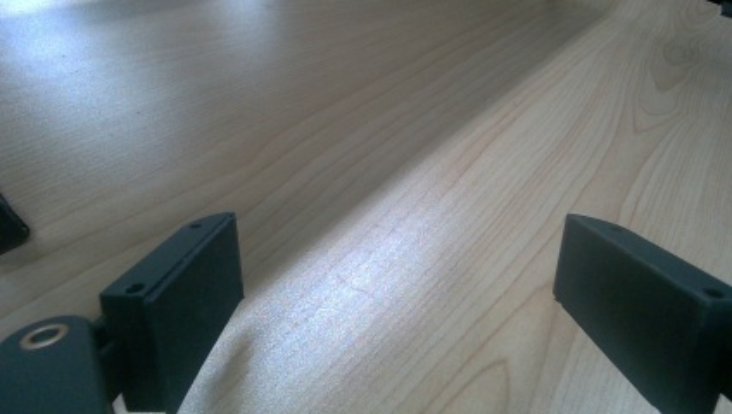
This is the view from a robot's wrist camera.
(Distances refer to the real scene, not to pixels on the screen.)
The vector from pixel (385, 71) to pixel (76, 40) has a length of 0.168 meters.
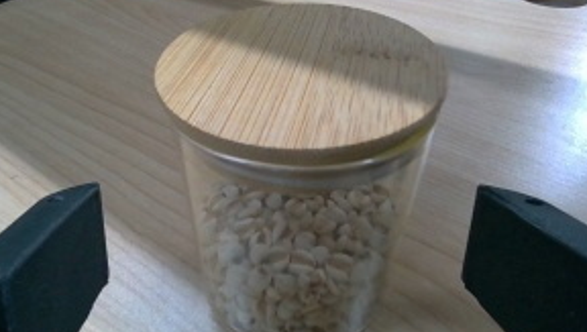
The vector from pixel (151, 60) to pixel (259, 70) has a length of 0.196 meters.
